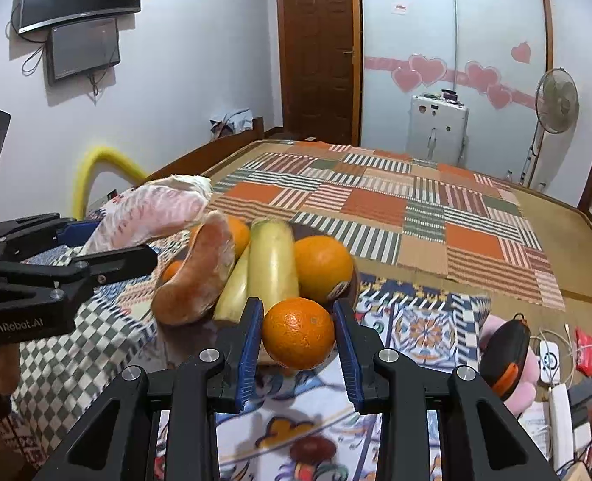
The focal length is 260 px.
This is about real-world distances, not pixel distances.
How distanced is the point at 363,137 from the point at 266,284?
201.0 cm

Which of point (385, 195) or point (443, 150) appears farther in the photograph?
point (443, 150)

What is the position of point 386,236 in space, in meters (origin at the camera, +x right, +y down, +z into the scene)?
(0.224, -0.010, 0.623)

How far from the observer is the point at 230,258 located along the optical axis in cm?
21.3

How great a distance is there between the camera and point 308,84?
2342 millimetres

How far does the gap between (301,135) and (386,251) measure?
2.44 m

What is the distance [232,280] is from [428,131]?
1597 mm

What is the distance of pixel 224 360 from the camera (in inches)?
2.95

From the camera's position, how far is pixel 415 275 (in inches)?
20.20

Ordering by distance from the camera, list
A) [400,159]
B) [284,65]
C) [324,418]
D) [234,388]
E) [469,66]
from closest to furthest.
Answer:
1. [234,388]
2. [324,418]
3. [400,159]
4. [469,66]
5. [284,65]

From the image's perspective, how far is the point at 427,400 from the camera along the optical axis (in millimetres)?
61

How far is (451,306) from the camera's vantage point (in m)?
0.22

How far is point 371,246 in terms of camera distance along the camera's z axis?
1.952 ft

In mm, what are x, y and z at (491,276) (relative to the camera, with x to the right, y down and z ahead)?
(460, 84, 487)

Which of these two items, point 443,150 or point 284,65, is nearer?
point 443,150

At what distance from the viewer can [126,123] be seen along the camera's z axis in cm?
111.3

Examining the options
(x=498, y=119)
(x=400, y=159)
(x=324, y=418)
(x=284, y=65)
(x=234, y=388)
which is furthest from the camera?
(x=284, y=65)

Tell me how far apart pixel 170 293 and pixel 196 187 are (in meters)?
0.10

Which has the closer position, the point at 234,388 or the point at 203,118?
the point at 234,388

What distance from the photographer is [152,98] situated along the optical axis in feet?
4.01

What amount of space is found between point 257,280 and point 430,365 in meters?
0.15

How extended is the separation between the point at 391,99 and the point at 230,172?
4.605ft

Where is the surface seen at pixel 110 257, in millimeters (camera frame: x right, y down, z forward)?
(-97, 8, 112)
